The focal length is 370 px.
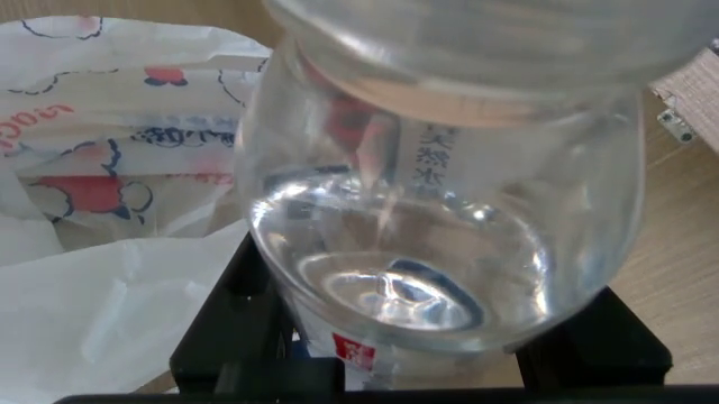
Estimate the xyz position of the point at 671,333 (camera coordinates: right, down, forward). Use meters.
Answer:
(0.277, 0.120, 0.322)

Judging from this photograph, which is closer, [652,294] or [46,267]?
[46,267]

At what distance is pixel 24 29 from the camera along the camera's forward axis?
0.197 m

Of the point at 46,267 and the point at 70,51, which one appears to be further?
the point at 70,51

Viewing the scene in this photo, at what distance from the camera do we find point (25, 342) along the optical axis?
4.91 inches

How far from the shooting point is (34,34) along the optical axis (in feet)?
0.660

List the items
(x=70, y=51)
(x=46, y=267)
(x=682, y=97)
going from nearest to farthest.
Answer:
(x=46, y=267), (x=682, y=97), (x=70, y=51)

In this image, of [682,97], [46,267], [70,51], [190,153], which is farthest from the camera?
[190,153]

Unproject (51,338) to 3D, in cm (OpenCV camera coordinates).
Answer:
(-10.9, 5.0, 12.9)

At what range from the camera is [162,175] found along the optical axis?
0.889ft

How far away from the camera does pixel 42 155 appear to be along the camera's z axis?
22.9 cm

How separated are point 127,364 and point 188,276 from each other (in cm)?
4.2

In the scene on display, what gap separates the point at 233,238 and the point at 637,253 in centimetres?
34.7

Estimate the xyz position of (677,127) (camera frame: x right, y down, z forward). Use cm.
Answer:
(26.7, -6.0, 30.5)

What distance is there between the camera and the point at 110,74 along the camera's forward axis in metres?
0.249

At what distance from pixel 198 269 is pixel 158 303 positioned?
0.079 feet

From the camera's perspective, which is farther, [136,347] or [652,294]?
[652,294]

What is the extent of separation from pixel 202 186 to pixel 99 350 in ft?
0.536

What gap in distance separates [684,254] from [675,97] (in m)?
0.201

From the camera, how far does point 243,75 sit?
0.320 metres

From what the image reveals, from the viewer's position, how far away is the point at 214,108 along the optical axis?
12.08 inches

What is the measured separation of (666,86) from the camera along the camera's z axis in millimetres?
183
